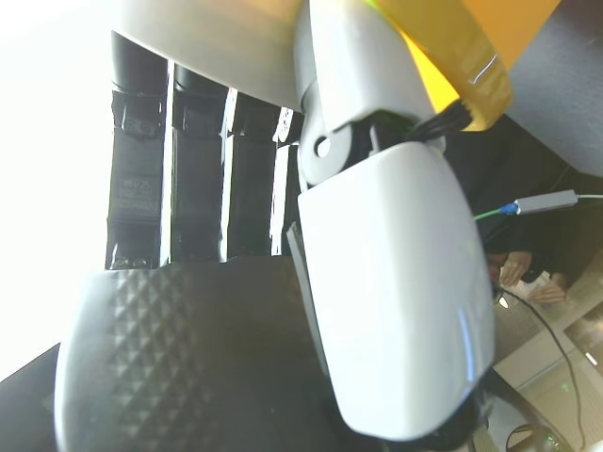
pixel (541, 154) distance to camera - 34.0 in.
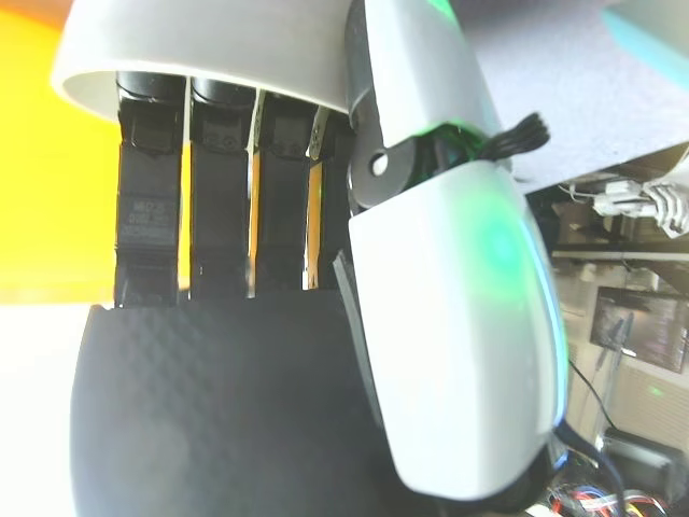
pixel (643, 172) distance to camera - 30.6 in.
